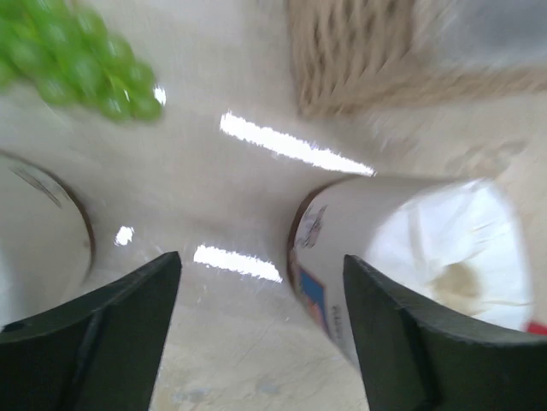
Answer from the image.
Looking at this photo, what's the depth of the surface at (79, 197)?
A) 21 cm B) 41 cm C) 11 cm
A
Would you say the surface at (390, 147) is behind the surface at (92, 238), depth-wise, from the camera's view?
A) No B) Yes
B
Is it the case that the surface at (420, 357) lies farther from the camera than the surface at (14, 49)?
A) No B) Yes
A
Find the depth of the surface at (288, 255).
A) 5 cm B) 2 cm C) 12 cm D) 26 cm
D
How much distance lies between the surface at (14, 49) and the surface at (390, 147), point to point?
A) 24 cm B) 13 cm
A
camera to the surface at (129, 157) distance pls
A) 41 cm B) 77 cm C) 144 cm D) 22 cm
D
